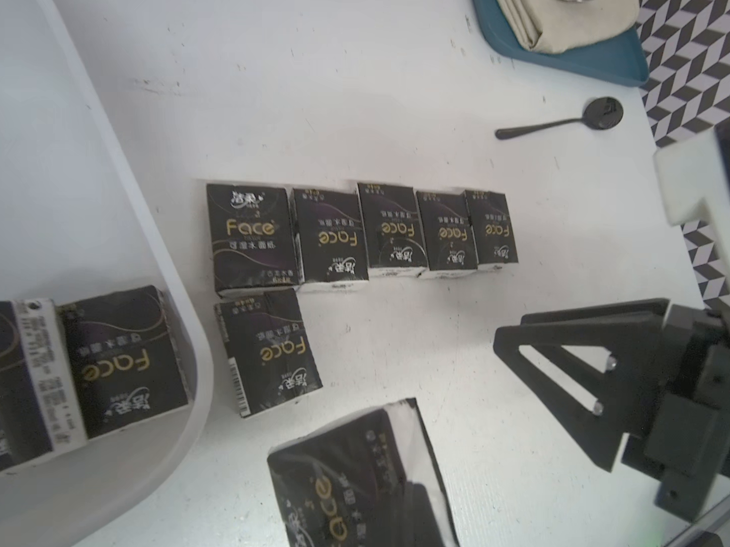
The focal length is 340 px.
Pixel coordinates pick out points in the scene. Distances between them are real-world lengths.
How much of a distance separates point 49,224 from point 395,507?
0.748ft

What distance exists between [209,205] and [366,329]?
131 millimetres

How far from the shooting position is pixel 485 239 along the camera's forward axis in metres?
0.291

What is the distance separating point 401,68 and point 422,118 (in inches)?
2.02

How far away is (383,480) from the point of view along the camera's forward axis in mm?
91

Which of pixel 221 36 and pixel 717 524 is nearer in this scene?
pixel 221 36

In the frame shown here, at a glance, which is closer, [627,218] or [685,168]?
[685,168]

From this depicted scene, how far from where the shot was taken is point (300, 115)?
0.278 metres

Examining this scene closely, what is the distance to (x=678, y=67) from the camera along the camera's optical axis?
0.508 metres

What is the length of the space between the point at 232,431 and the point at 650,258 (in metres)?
0.522

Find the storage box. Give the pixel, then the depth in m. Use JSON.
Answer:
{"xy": [5, 162], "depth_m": 0.193}

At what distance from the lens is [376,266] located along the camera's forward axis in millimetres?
244

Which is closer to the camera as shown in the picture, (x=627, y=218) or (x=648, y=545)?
(x=648, y=545)

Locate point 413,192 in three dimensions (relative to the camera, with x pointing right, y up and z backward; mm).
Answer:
(40, 60, -274)

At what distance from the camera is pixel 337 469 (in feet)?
0.314

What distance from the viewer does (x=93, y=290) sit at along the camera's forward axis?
0.632 ft

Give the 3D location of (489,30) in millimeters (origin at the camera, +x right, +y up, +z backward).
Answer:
(140, 254, -388)

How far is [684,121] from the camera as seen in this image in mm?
503
